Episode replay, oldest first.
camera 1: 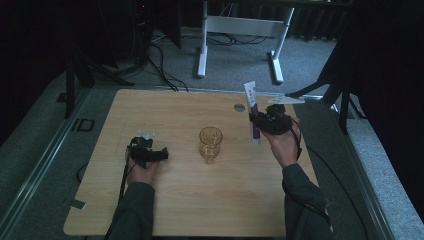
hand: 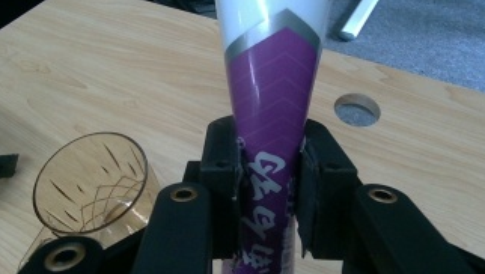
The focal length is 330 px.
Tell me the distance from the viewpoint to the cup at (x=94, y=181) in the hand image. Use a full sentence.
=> From the lens, the cup at (x=94, y=181) in the hand image is about 26.7 centimetres away.
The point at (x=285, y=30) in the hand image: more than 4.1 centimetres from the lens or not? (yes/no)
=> yes
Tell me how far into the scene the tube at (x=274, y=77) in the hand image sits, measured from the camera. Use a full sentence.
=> By my estimate, the tube at (x=274, y=77) in the hand image is 8.0 centimetres from the camera.
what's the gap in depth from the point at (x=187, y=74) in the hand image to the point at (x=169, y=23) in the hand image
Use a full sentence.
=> Subtracting the depth of the point at (x=187, y=74) in the hand image from that of the point at (x=169, y=23) in the hand image gives 7.2 centimetres.
